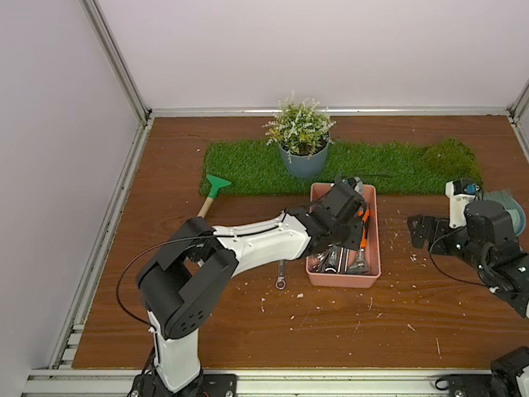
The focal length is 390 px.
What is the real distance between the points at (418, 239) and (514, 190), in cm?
43.6
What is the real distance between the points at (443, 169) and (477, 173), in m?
0.088
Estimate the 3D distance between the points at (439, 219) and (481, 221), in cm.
11.1
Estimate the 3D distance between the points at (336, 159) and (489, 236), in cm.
54.0
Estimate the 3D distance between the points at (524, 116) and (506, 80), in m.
0.160
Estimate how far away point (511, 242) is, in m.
0.608
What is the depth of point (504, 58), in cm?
110.6
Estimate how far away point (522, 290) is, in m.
0.550
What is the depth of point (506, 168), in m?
1.105
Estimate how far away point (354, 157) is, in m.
1.104
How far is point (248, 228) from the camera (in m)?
0.579
